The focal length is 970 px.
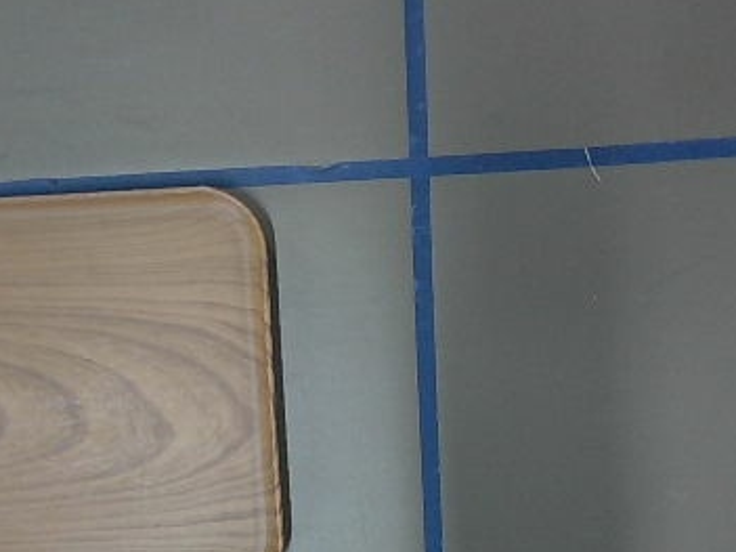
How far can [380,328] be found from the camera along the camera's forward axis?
1.702 feet

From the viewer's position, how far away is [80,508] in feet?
1.704

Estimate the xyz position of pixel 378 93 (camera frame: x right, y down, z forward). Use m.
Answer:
(0.005, -0.094, 0.514)

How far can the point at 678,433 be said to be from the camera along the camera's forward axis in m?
0.523

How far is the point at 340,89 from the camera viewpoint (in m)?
0.513

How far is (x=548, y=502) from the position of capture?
1.720ft

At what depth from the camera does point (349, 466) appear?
0.522 metres

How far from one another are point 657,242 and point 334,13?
20.5 cm

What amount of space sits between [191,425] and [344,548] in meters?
0.108

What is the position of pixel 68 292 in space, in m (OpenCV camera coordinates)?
(-0.160, 0.009, 0.514)

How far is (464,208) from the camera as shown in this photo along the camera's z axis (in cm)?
51.7

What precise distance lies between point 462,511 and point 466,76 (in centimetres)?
23.0

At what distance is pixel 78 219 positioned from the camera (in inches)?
20.19

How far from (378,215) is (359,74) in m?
0.072

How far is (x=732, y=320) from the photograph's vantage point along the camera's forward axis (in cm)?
52.1

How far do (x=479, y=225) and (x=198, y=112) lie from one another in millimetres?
158

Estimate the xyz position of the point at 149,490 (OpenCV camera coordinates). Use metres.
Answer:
(-0.119, 0.117, 0.519)

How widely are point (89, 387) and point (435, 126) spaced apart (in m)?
0.230
